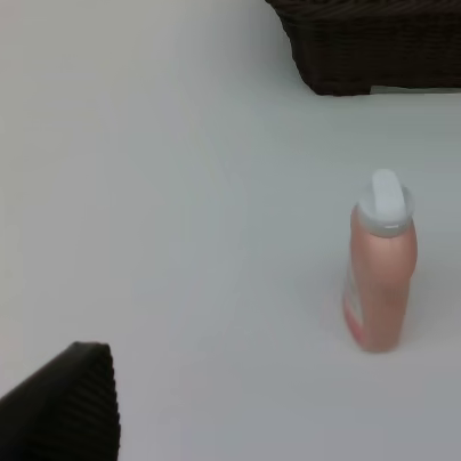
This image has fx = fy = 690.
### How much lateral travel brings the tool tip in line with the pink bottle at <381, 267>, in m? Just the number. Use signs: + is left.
-0.028

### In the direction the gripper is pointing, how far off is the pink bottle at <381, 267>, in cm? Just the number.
19.7

